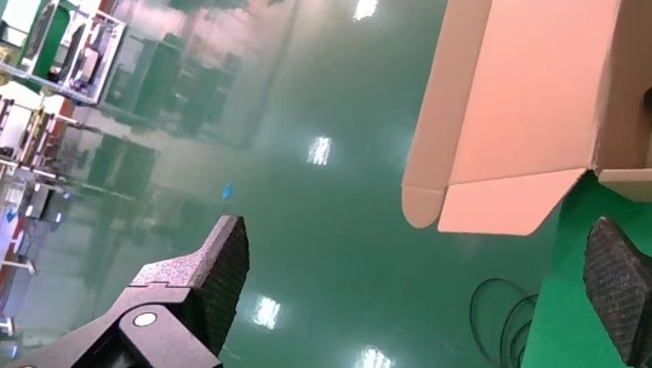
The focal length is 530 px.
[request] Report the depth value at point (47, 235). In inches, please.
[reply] 195.8 inches
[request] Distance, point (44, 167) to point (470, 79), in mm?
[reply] 5045 millimeters
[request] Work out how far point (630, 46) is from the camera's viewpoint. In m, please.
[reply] 0.309 meters
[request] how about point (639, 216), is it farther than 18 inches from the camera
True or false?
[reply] false
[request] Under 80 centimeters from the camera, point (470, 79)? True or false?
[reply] true
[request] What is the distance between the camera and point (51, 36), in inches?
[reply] 184.7 inches
